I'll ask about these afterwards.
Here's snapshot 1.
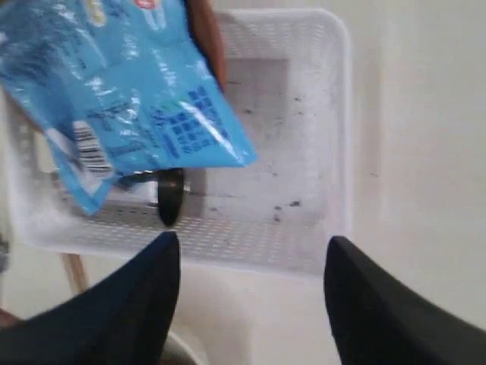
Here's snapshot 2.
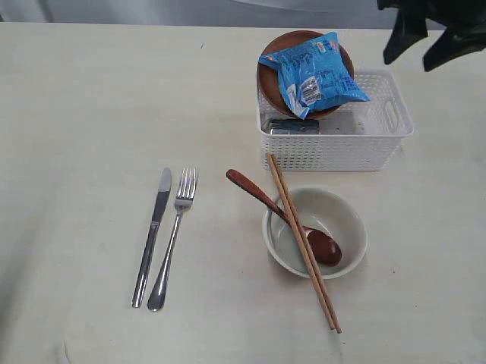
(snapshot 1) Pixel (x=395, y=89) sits 0.277 m from the camera.
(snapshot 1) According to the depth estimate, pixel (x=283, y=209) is 0.300 m from the camera.
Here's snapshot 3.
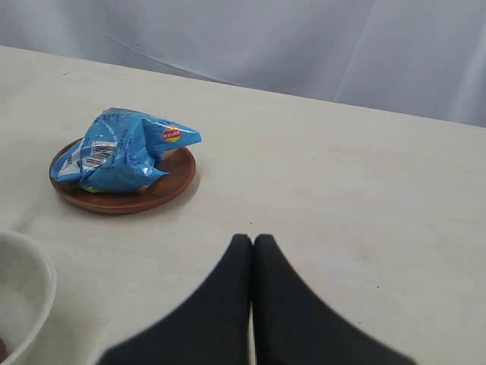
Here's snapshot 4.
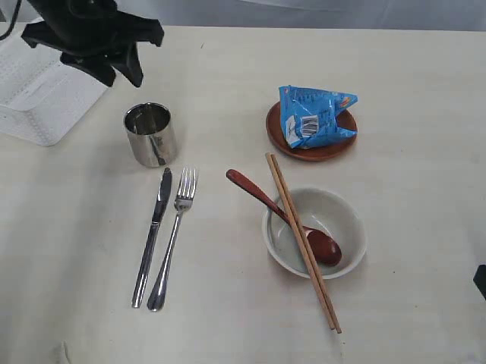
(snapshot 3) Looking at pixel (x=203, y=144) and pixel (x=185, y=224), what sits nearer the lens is pixel (x=185, y=224).
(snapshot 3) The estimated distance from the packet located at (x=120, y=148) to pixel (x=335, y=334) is 0.354 m.
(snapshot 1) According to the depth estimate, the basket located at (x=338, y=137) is 0.287 m from the camera.
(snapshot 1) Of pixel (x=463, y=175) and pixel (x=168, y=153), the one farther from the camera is pixel (x=463, y=175).
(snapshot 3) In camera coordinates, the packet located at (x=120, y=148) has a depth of 0.386 m.
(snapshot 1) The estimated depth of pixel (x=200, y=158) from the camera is 0.207 m.
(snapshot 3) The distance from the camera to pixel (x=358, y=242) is 0.394 m.
